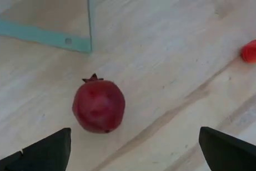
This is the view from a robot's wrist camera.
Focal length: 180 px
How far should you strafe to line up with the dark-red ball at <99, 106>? 26 mm to the left
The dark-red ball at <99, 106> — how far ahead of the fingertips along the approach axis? 44 mm
